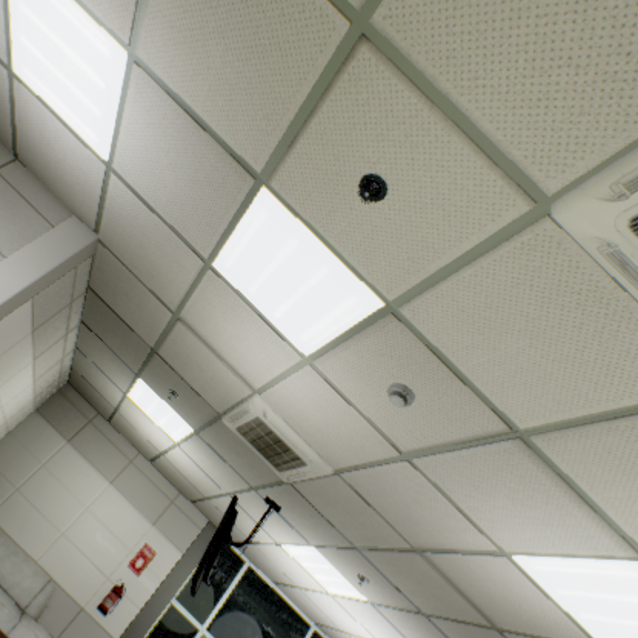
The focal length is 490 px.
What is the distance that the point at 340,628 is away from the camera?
796cm

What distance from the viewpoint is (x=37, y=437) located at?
25.1 ft

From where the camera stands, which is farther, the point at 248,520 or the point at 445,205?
the point at 248,520

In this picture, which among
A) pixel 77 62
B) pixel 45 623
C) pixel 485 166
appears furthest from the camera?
pixel 45 623

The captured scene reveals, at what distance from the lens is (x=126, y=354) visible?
18.4 feet

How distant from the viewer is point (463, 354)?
273 cm

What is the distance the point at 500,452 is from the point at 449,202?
1655mm

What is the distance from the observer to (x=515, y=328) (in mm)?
2443

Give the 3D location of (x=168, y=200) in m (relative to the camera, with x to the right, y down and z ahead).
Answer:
(-1.04, -0.81, 3.25)

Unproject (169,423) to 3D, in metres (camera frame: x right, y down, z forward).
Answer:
(-2.00, 1.38, 6.35)

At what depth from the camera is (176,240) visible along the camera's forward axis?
3509mm

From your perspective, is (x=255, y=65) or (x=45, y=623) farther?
(x=45, y=623)

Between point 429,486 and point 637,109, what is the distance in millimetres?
2842

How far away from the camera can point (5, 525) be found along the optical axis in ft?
23.1

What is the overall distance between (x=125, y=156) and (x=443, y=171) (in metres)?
2.18

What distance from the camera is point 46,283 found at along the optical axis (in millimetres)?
3980

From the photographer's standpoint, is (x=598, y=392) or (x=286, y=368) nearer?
(x=598, y=392)

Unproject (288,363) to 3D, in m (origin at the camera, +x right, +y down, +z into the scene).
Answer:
(-0.25, 0.34, 3.75)

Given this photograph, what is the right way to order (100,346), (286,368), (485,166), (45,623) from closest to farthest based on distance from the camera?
(485,166) < (286,368) < (100,346) < (45,623)

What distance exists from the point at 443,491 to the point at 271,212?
2.38 m

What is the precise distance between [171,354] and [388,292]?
2.90m

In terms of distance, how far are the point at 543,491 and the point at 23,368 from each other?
17.5ft

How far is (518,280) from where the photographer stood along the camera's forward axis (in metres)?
2.27
